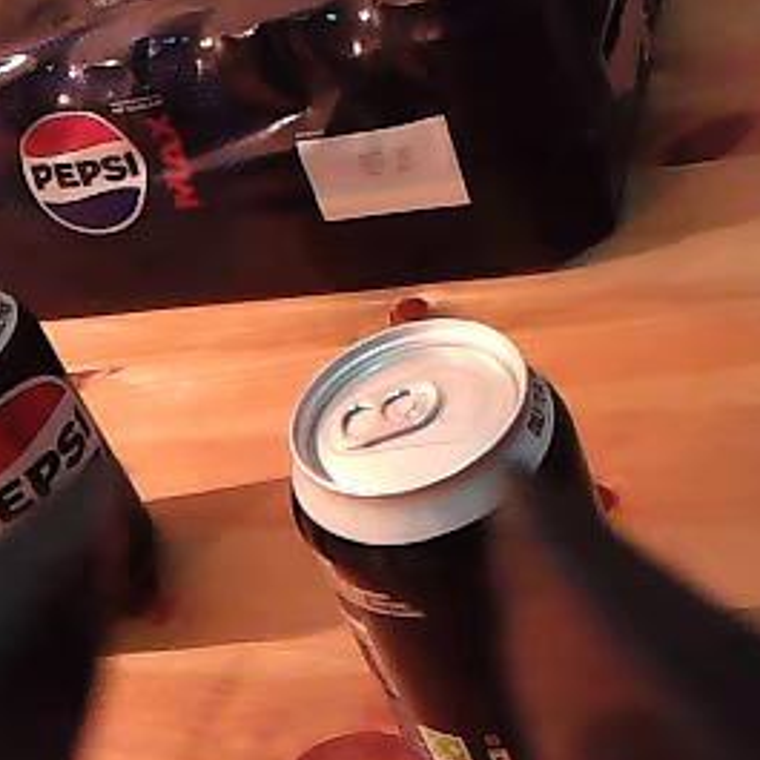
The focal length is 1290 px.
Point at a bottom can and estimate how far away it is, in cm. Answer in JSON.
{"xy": [417, 423], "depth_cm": 27.1}
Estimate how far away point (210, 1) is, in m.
0.51
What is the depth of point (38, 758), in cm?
10.4
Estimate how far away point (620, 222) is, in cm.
49.7
